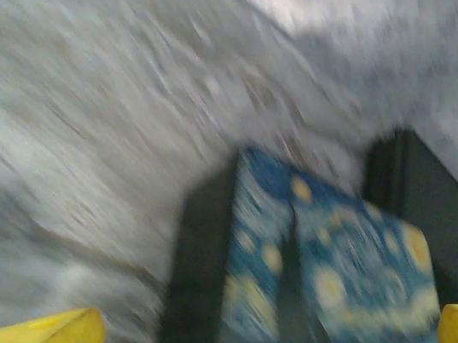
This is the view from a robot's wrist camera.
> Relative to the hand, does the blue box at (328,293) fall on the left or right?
Right
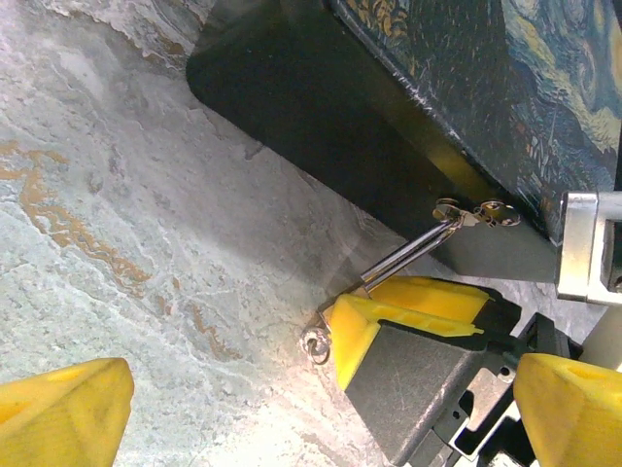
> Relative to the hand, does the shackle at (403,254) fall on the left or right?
Right
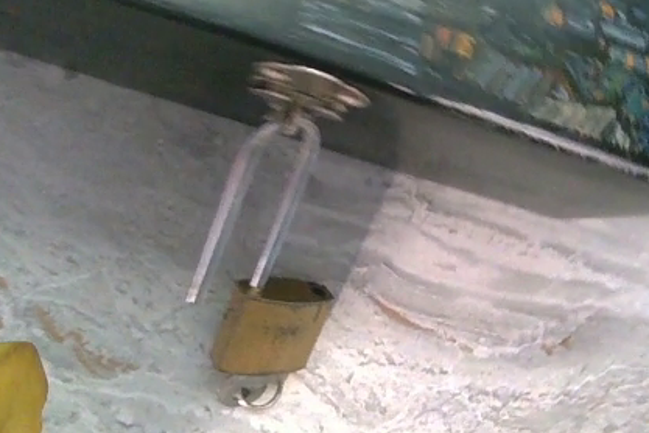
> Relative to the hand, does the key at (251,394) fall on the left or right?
Left
